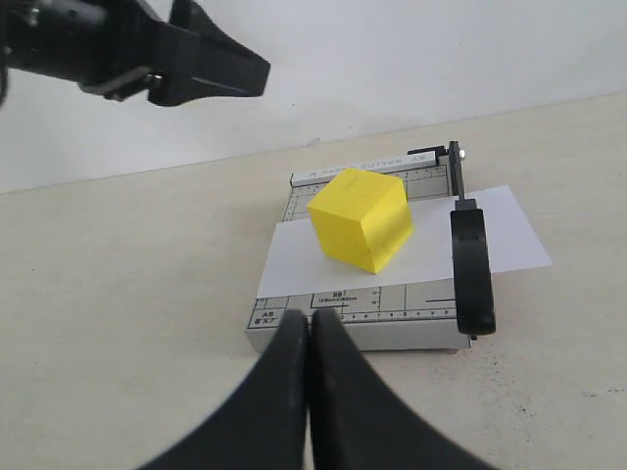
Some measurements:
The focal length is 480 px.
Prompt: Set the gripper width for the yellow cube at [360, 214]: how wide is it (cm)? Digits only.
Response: 9.6

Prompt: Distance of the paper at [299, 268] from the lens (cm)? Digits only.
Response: 44.5

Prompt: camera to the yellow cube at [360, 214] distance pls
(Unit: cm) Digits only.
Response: 37.8

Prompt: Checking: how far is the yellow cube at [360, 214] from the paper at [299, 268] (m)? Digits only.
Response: 0.096

